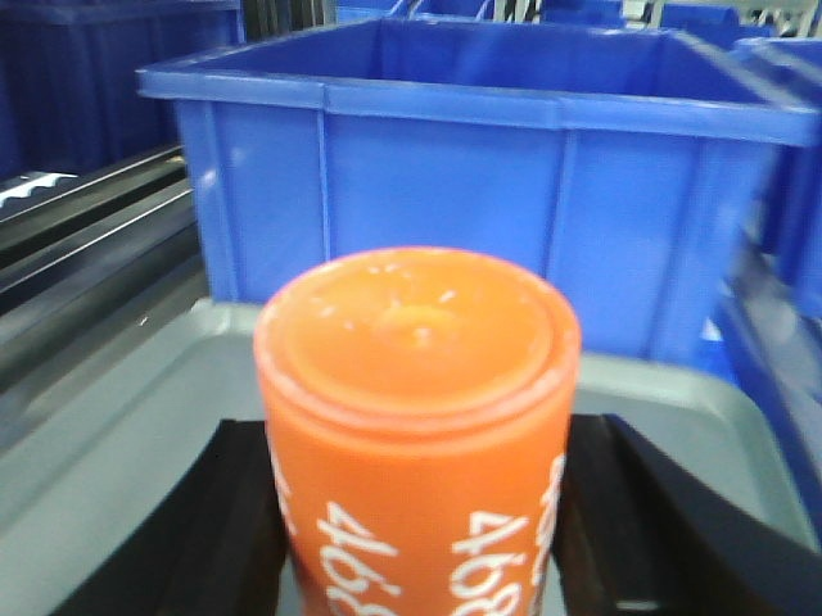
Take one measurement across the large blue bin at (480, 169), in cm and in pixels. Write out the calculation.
Physical size ≈ 32.0 cm
Opposite edges: (181, 129), (747, 206)
Apparent size = √((747 - 181)² + (206 - 129)²) = 571 px
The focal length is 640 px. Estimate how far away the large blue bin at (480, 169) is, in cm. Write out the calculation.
Distance from the camera = focal length × physical size / apparent size = 640 × 32.0 / 571 = 35.9 cm
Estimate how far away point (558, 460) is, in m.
0.10
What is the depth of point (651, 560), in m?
0.09
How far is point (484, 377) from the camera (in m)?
0.08
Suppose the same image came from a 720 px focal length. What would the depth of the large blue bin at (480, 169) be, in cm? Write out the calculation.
Distance from the camera = focal length × physical size / apparent size = 720 × 32.0 / 571 = 40.4 cm
